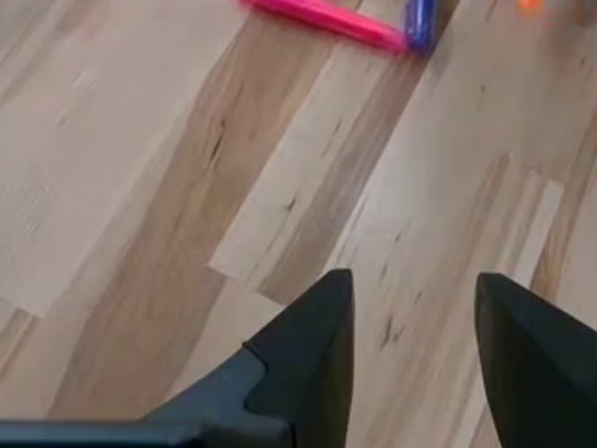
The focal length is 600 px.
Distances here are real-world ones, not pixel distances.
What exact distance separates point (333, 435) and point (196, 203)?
196 millimetres

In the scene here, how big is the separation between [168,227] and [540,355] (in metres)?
0.21

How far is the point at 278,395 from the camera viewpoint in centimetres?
6.4

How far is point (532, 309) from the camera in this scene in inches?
3.38

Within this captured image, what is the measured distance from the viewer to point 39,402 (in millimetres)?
243

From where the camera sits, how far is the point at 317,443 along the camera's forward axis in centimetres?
6.9

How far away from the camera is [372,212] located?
272 mm

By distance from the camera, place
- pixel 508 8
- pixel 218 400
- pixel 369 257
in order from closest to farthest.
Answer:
pixel 218 400
pixel 369 257
pixel 508 8

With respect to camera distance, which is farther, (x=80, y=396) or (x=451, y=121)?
(x=451, y=121)

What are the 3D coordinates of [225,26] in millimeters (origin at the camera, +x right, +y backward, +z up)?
(-34, -289, 94)

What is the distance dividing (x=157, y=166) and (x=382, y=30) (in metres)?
0.12

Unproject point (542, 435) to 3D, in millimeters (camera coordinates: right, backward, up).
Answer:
(32, -76, -28)

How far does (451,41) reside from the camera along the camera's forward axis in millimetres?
298

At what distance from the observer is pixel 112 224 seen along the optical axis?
0.860 ft

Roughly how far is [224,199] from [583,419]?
0.22 m

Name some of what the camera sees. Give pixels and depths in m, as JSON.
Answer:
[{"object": "pink marker", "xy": [320, 12], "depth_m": 0.286}]

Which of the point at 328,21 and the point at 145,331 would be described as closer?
the point at 145,331

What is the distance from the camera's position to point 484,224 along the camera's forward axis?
0.27 metres
